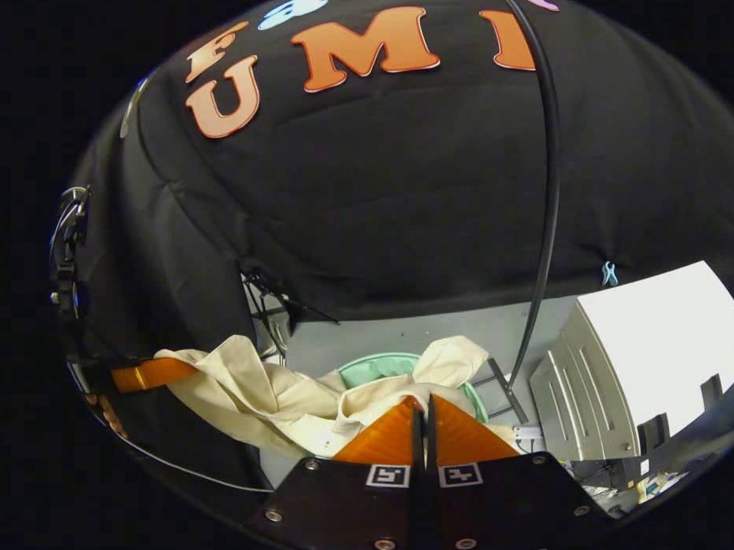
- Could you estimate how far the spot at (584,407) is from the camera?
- approximately 0.317 meters
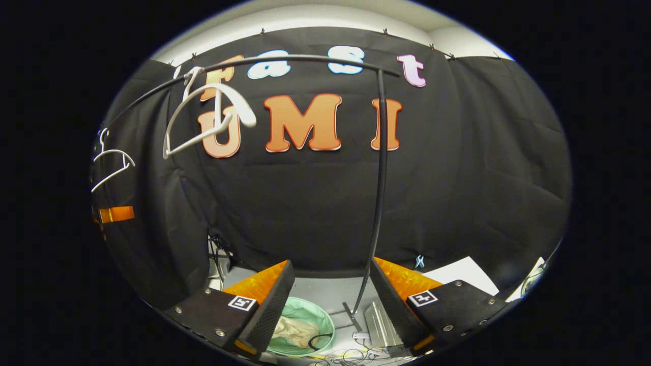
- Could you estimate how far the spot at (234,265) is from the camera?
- approximately 1.094 meters
